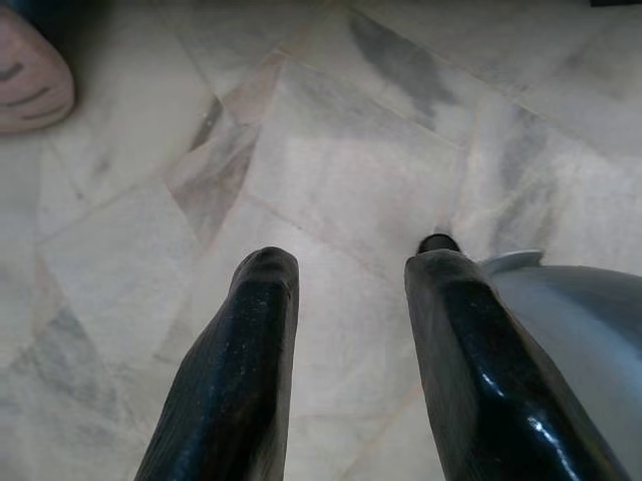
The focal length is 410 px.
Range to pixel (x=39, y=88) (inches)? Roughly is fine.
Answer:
about 28 inches
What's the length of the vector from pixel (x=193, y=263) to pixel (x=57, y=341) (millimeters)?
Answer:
about 324 millimeters
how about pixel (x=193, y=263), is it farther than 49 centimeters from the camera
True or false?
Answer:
true
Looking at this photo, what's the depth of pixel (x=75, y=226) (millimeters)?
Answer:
about 755 millimeters
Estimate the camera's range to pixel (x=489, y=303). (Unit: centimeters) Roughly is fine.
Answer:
about 7 centimeters
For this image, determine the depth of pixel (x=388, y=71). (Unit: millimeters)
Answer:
about 630 millimeters
